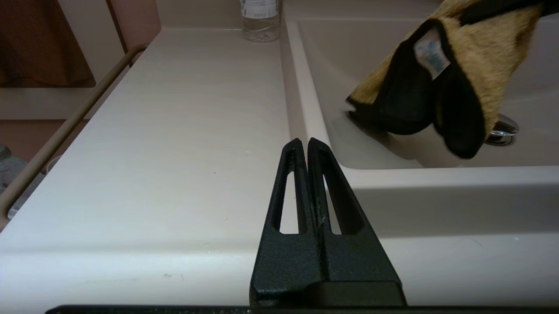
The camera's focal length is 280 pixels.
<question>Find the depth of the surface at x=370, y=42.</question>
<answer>approx. 43.4cm</answer>
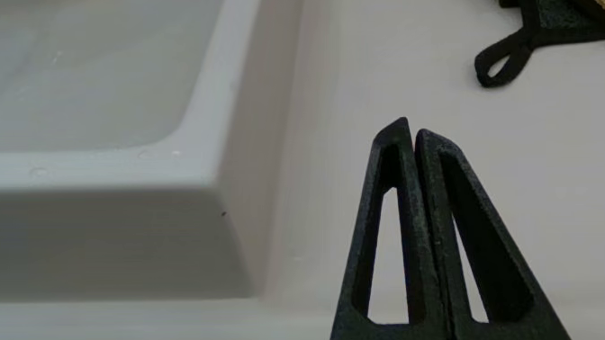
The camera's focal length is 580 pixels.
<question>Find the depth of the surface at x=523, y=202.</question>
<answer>approx. 22.7cm</answer>
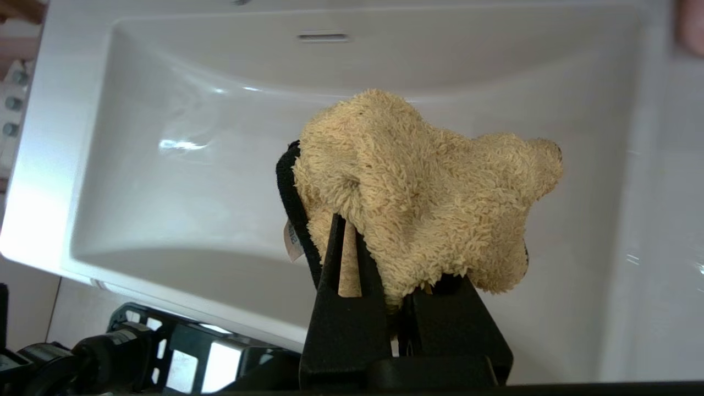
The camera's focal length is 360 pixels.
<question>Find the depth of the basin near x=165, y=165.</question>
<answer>approx. 51.7cm</answer>
